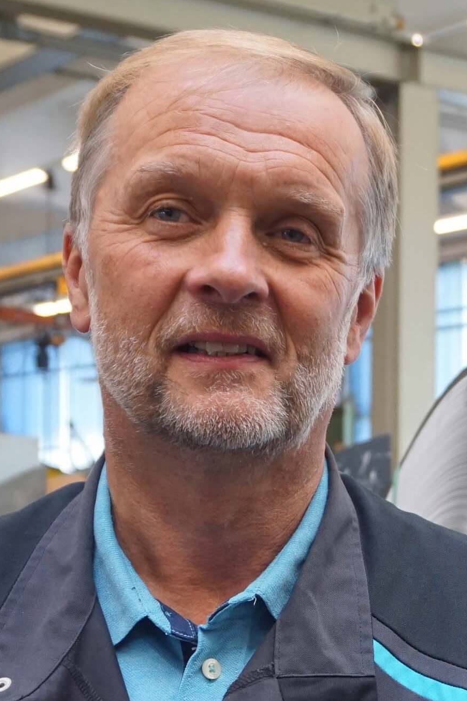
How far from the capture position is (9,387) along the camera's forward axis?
7.40 m

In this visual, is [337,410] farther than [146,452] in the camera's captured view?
Yes

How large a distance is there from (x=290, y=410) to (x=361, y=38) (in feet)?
12.1

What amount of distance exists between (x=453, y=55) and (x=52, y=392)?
5.95 metres

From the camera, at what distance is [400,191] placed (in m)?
4.80

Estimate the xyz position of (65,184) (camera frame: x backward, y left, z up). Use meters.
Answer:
(-10.03, 1.70, 1.68)

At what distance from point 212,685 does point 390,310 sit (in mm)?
3737

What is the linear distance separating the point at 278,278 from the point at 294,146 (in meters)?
0.21

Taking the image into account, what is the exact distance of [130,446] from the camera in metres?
1.41

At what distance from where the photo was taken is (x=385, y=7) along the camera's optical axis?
4.67 metres

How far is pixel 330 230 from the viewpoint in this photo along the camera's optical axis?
144 centimetres

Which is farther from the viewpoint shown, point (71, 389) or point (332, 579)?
point (71, 389)

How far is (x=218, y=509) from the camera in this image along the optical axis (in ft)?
4.52

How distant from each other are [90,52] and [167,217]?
3.40 m

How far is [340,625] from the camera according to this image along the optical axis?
4.18ft

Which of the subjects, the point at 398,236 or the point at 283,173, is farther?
the point at 398,236

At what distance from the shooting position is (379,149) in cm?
165

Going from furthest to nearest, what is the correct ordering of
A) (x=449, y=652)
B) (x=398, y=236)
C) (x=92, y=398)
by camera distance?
(x=92, y=398)
(x=398, y=236)
(x=449, y=652)

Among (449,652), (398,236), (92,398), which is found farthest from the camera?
(92,398)

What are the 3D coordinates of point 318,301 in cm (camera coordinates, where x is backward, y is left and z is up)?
(-138, -12, 7)

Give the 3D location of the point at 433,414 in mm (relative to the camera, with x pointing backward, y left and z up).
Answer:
(-2072, -417, -134)

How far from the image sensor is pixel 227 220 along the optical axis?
135cm

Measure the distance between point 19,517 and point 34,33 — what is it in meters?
3.35
